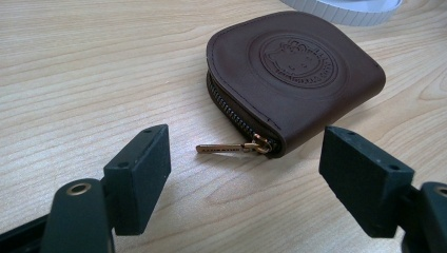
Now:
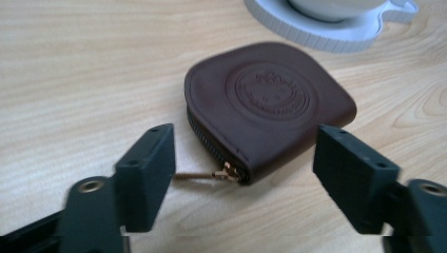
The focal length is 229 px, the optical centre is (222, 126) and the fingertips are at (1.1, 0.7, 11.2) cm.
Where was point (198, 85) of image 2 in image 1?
[221, 54]
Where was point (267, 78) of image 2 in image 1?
[291, 47]
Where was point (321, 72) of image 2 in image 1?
[347, 41]
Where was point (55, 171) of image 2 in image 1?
[76, 145]
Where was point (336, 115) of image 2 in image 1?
[366, 84]
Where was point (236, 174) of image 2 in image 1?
[267, 145]
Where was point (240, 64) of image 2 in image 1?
[263, 34]
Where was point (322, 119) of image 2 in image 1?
[351, 88]
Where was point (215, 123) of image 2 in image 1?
[242, 92]
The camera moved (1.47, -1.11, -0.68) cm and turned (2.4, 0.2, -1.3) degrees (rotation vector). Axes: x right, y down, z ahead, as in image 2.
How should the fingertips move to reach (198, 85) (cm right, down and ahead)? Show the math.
Match in image 1: (221, 54)
Lens distortion: small
Corrected for the turn = (221, 54) rotated by (-2.4, -0.2, 1.3) degrees = (222, 64)
Disparity in x = 222 - 198 = 24 px
Pixels from centre = 222 - 222 = 0 px
Depth = (focal length × move right - pixels from centre × move ahead) / disparity = (229 × 1.47 - 0 × (-0.68)) / 24 = (336.63 - 0) / 24 = 336.63 / 24 = 14.0 cm
Right of the camera = (x - centre x) × depth / focal length = (198 - 222) × 14.0 / 229 = -1.5 cm
Down from the camera = (y - centre y) × depth / focal length = (85 - 126) × 14.0 / 229 = -2.5 cm
Offset = (right, down, depth) - fingertips = (-1.5, -2.5, 14.0) - (1.1, 0.7, 11.2) = (-2.6, -3.2, 2.8) cm
Between the fingers? no
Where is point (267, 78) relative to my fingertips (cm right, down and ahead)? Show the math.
Match in image 1: (291, 47)
Lens distortion: small
Corrected for the turn = (291, 47) rotated by (-2.4, -0.2, 1.3) degrees = (291, 59)
Disparity in x = 291 - 267 = 24 px
Pixels from centre = 291 - 222 = 69 px
Depth = (focal length × move right - pixels from centre × move ahead) / disparity = (229 × 1.47 - 69 × (-0.68)) / 24 = (336.63 - (-46.92)) / 24 = 383.55 / 24 = 16.0 cm
Right of the camera = (x - centre x) × depth / focal length = (267 - 222) × 16.0 / 229 = 3.1 cm
Down from the camera = (y - centre y) × depth / focal length = (78 - 126) × 16.0 / 229 = -3.4 cm
Offset = (right, down, depth) - fingertips = (3.1, -3.4, 16.0) - (1.1, 0.7, 11.2) = (2.0, -4.1, 4.8) cm
Between the fingers? no
